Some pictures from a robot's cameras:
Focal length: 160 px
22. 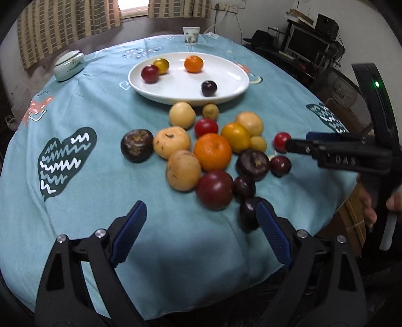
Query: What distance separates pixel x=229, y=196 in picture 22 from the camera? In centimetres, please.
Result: Somewhere near 14.7 centimeters.
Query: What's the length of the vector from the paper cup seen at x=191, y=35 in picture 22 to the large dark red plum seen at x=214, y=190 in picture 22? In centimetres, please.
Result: It comes to 62.8 centimeters.
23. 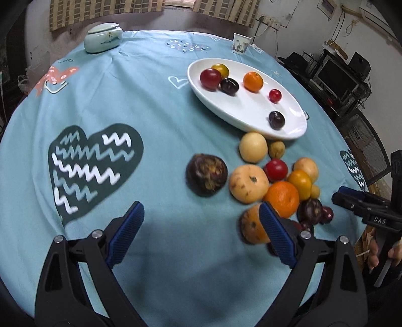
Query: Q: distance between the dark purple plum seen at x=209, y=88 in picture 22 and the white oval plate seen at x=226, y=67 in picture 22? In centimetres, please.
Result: Estimated: 14.3 centimeters.
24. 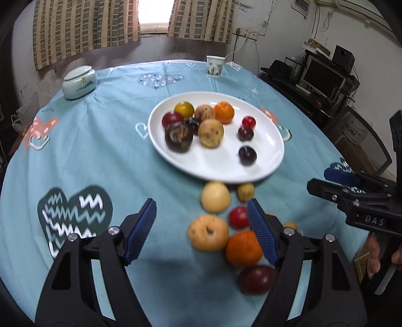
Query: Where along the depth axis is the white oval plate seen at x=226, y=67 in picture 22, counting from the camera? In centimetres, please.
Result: I'd estimate 33.9 centimeters.
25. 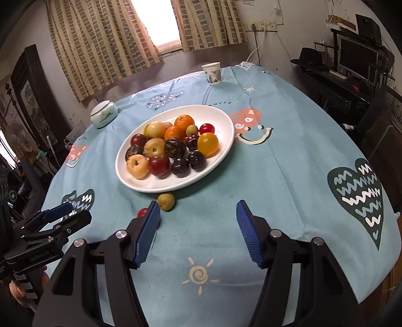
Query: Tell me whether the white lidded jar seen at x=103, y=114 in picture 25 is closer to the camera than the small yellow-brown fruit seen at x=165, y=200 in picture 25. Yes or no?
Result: no
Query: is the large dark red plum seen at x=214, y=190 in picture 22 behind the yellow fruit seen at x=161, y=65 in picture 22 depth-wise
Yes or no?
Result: no
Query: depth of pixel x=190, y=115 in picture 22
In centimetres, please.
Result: 21.2 centimeters, roughly.
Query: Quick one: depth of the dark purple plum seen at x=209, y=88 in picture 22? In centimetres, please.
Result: It's about 25.7 centimeters away.
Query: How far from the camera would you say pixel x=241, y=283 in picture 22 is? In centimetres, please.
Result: Roughly 11.0 centimeters.
